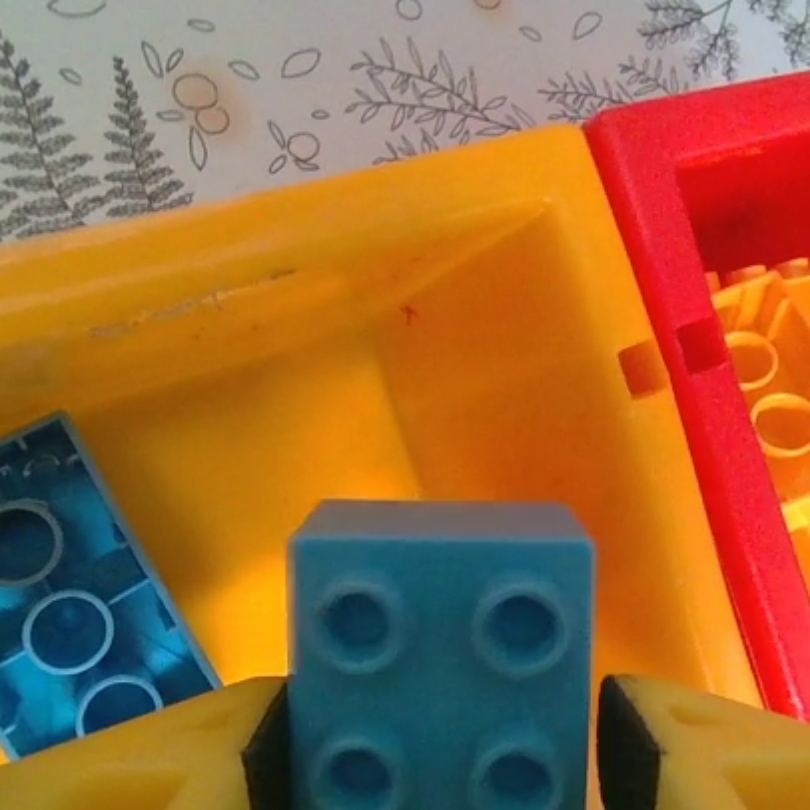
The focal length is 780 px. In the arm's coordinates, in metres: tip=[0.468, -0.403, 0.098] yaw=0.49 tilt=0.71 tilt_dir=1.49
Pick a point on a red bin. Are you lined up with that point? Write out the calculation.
Red bin: at (641, 228)
Where the gripper would land, going straight down: (452, 712)
Error right in the picture ≈ 0.024 m
Error up in the picture ≈ 0.061 m
Picture right, in the arm's axes = (cos(yaw), sin(yaw)) = (cos(0.49), sin(0.49)) = (0.882, 0.471)
Picture up, in the arm's axes = (-sin(yaw), cos(yaw)) = (-0.471, 0.882)
Move = error right * picture right + error up * picture up = 0.024 * (0.882, 0.471) + 0.061 * (-0.471, 0.882) = (-0.008, 0.065) m
Target = tip + move = (0.468, -0.403) + (-0.008, 0.065) = (0.460, -0.338) m
Length of the move = sqrt((-0.008)^2 + 0.065^2) = 0.065 m
Lined up (within 0.02 m)? 0.065 >= 0.02, so no
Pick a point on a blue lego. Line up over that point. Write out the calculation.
Blue lego: at (441, 669)
Where the gripper would land, going straight down: (452, 712)
Error right in the picture ≈ -0.008 m
Error up in the picture ≈ 0.008 m
Picture right, in the arm's axes = (cos(yaw), sin(yaw)) = (cos(0.49), sin(0.49)) = (0.882, 0.471)
Picture up, in the arm's axes = (-sin(yaw), cos(yaw)) = (-0.471, 0.882)
Move = error right * picture right + error up * picture up = -0.008 * (0.882, 0.471) + 0.008 * (-0.471, 0.882) = (-0.011, 0.003) m
Target = tip + move = (0.468, -0.403) + (-0.011, 0.003) = (0.457, -0.400) m
Length of the move = sqrt((-0.011)^2 + 0.003^2) = 0.011 m
Lined up before the move (within 0.02 m)? 0.011 < 0.02, so yes
